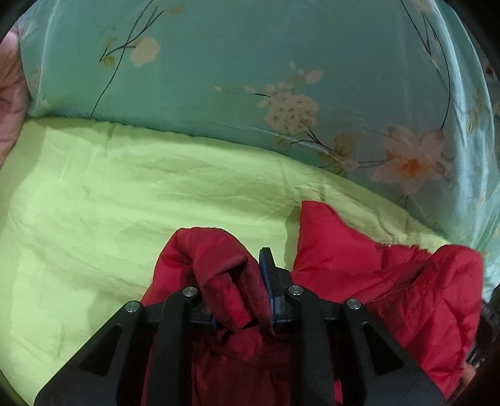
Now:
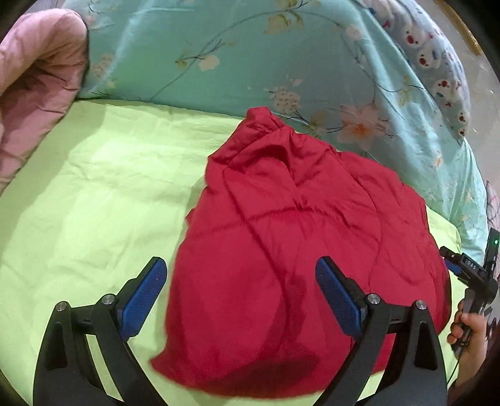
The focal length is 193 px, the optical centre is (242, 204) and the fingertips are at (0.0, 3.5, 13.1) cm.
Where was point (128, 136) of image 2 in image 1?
[59, 178]
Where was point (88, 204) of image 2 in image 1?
[25, 280]
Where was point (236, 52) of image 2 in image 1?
[184, 25]
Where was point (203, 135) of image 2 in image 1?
[149, 175]
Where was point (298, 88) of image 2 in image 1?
[315, 88]
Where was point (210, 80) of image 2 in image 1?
[153, 81]
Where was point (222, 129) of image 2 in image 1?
[176, 166]
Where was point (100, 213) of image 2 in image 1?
[34, 297]
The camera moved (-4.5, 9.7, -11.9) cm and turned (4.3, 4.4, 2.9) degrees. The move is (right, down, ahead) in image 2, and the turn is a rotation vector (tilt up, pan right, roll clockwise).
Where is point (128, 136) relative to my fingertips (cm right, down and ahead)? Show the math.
Match in image 1: (59, 178)
Lens distortion: too large to triangulate
Depth by eye ≈ 24.6 cm
Right of the camera ≈ -17.5 cm
Down from the camera ≈ -10.5 cm
From the fingertips = (right, down, depth) - fingertips = (-17.5, -10.5, 24.6) - (0.0, 3.5, 13.1) = (-17.5, -14.0, 11.5) cm
Between the fingers? no
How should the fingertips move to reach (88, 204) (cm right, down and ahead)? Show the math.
Match in image 1: (25, 280)
Lens distortion: too large to triangulate
Depth by eye ≈ 18.1 cm
Right of the camera ≈ -18.8 cm
Down from the camera ≈ -0.1 cm
From the fingertips = (right, down, depth) - fingertips = (-18.8, -0.1, 18.1) - (0.0, 3.5, 13.1) = (-18.8, -3.6, 5.0) cm
Between the fingers? no
